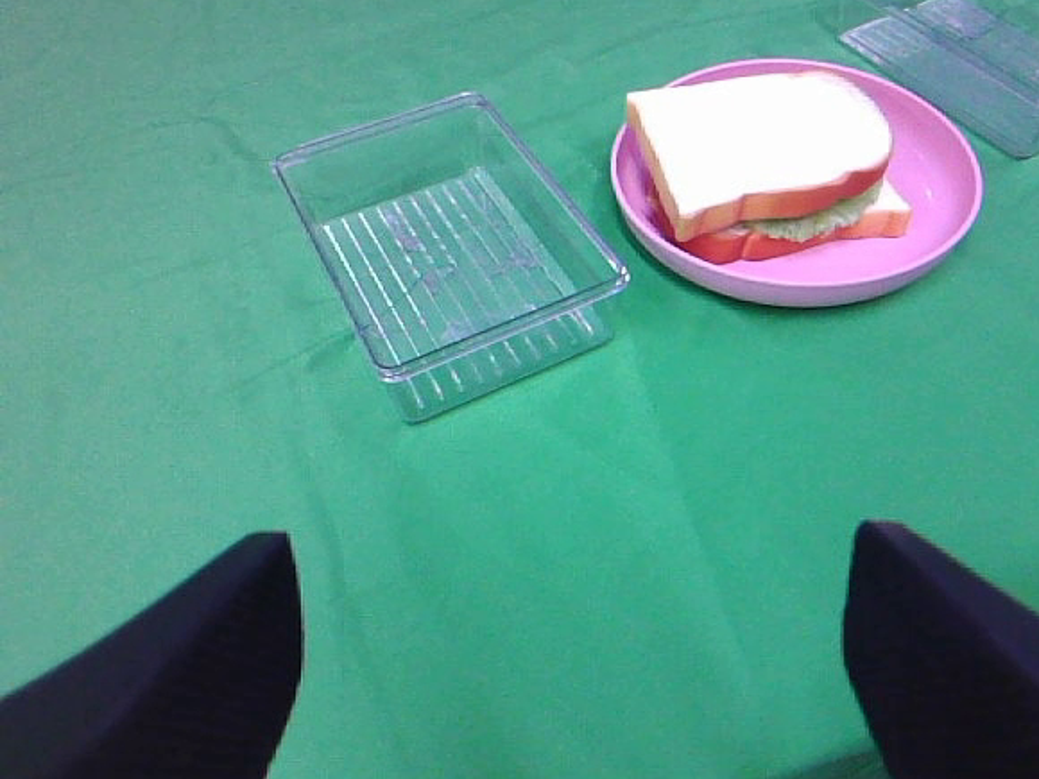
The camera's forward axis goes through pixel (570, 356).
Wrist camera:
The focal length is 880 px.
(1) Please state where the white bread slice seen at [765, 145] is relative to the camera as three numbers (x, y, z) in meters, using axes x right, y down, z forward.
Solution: (0.108, -0.117, 0.491)
